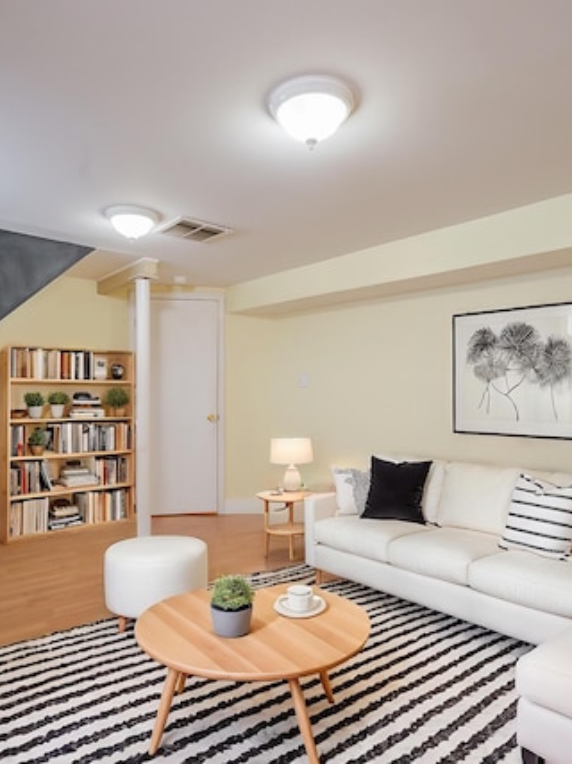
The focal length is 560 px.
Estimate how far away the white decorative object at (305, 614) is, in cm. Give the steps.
Opposite edges: (273, 608), (327, 607)
Actual size: about 22.0 cm
Size in pixels = sqrt((327 - 273)^2 + (608 - 607)^2) = 54 px
Depth = focal length * actual size / size in pixels = 560 * 22.0 / 54 = 228.1 cm
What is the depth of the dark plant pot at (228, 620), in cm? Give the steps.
Opposite edges: (210, 621), (251, 621)
Actual size: about 15.1 cm
Size in pixels = 251 - 210 = 41 px
Depth = focal length * actual size / size in pixels = 560 * 15.1 / 41 = 206.2 cm
